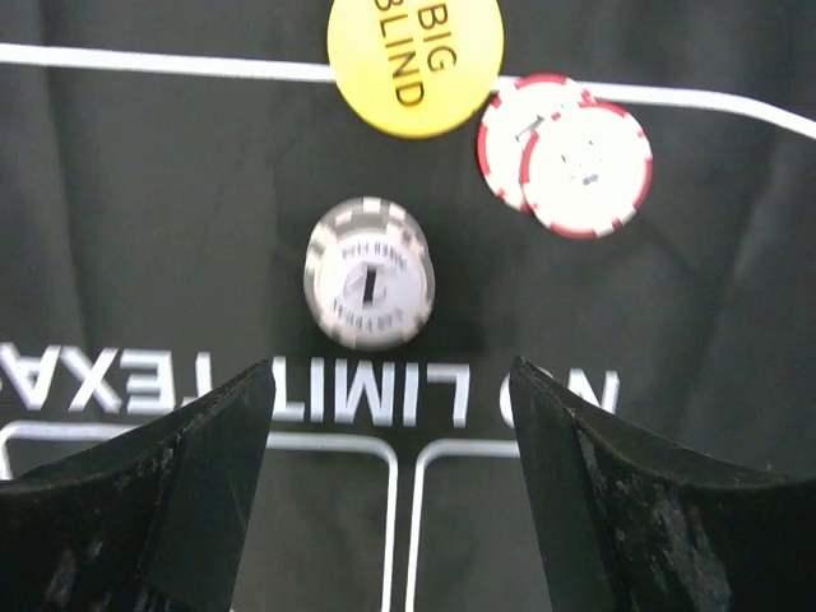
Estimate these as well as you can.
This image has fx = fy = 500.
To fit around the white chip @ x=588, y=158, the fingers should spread 4 cm.
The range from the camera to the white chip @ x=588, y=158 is 15 cm.
